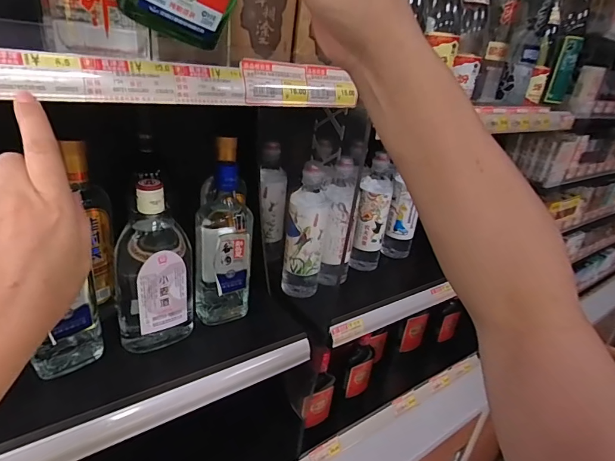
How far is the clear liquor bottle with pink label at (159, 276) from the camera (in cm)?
50.7
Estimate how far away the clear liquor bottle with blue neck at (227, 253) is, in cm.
55.3
